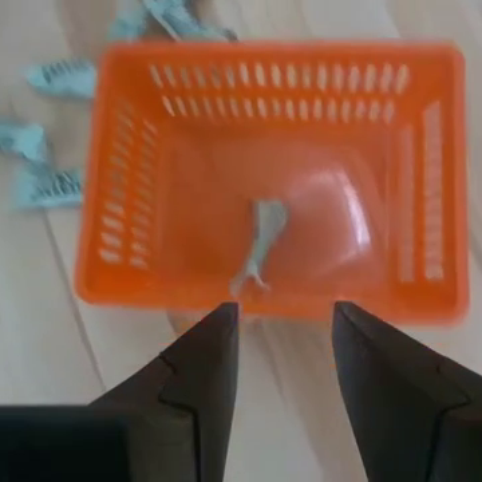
The camera sees the orange bin at a depth of 22.9 centimetres.
In reality, the orange bin is 15.2 centimetres wide.
